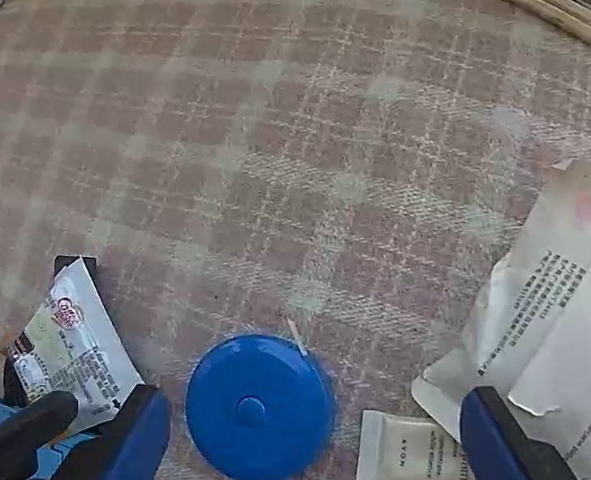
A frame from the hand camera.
Q: Let me know the depth of the spot at pixel (192,284). Round it.
A: About 18 cm
Q: How far does the spot at pixel (221,250) lie from the point of view of this shot? Round it.
A: About 18 cm
Q: what depth is the spot at pixel (380,408) at
Round it.
A: About 15 cm
Q: In this picture, how far from the camera is the spot at pixel (234,354)? Round it.
A: About 15 cm
Q: How far would I have to move to get from the spot at pixel (524,187) to the spot at pixel (221,250) in a straight line? Round it.
A: About 11 cm
Q: Any idea how far the spot at pixel (234,354) is from the spot at pixel (192,284)? Round it.
A: About 4 cm
Q: If you measured straight from the spot at pixel (467,155) to the spot at pixel (74,388) with a ruler, what would you get? Round it.
A: About 16 cm
